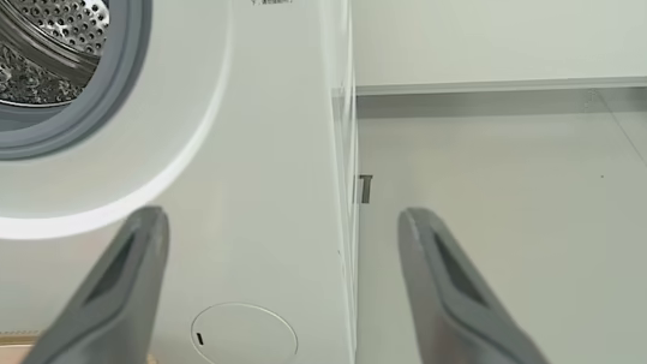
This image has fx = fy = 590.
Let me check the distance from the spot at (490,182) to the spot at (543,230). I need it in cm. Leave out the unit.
15
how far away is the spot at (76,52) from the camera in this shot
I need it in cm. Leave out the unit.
84
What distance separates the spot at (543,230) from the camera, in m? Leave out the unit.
0.86
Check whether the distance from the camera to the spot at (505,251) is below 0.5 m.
nope
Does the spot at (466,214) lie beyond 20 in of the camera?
yep
